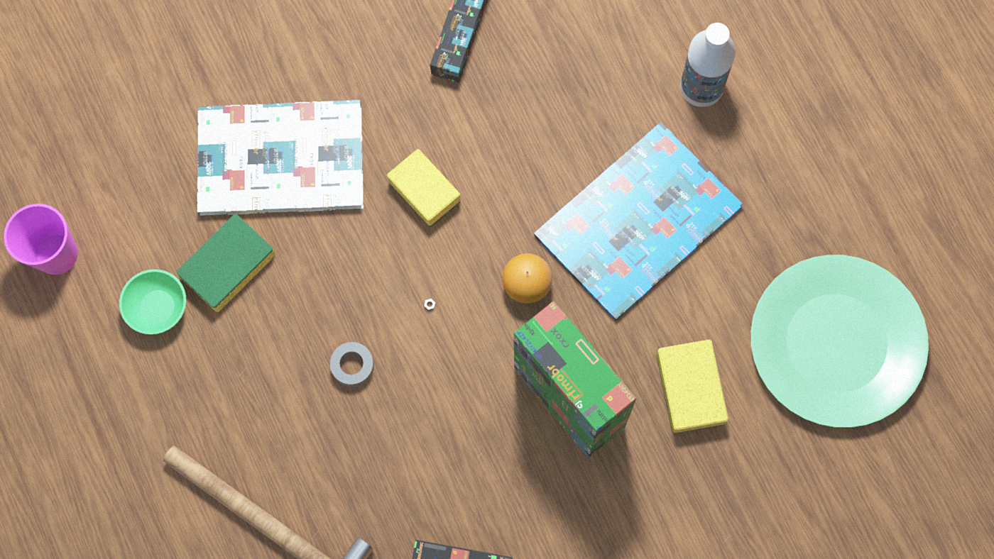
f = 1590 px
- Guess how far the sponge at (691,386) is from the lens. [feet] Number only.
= 6.9
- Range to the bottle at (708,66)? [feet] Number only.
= 6.9
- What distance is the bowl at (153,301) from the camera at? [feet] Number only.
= 7.1
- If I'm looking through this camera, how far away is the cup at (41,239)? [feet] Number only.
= 7.2
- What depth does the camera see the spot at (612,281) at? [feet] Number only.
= 7.1
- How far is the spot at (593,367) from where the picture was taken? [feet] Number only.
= 6.3
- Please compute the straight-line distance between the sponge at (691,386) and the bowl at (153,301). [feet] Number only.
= 2.4
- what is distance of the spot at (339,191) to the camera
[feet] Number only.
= 7.2
